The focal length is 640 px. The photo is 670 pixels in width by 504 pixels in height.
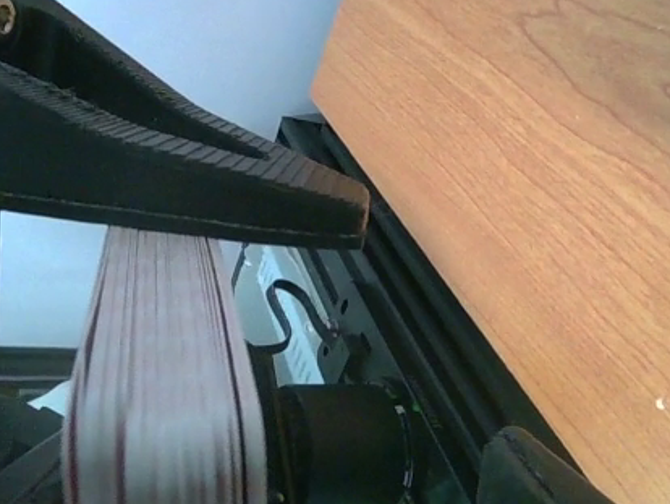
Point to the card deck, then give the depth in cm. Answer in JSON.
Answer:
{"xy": [169, 446], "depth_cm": 5.8}

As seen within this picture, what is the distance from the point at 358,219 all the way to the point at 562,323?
184 millimetres

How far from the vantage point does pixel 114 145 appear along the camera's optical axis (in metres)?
0.070

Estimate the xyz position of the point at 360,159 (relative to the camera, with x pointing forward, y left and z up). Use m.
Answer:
(0.398, -0.015, 0.058)

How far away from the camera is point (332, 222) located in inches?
3.16

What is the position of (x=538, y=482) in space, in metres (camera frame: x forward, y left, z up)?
(0.075, -0.023, -0.027)

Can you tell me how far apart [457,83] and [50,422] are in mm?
248

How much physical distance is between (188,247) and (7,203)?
0.024 metres

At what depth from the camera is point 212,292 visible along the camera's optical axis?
7.9cm

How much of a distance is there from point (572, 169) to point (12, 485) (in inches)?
8.86

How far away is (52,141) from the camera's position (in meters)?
0.068

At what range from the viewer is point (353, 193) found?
0.086 meters

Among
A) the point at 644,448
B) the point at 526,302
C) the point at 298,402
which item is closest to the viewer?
the point at 644,448

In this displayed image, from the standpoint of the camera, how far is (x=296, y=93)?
0.528 m

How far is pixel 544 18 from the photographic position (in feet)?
0.866

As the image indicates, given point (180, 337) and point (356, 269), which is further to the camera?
point (356, 269)

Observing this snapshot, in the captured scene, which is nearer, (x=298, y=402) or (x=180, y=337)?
(x=180, y=337)

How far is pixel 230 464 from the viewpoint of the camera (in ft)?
0.198
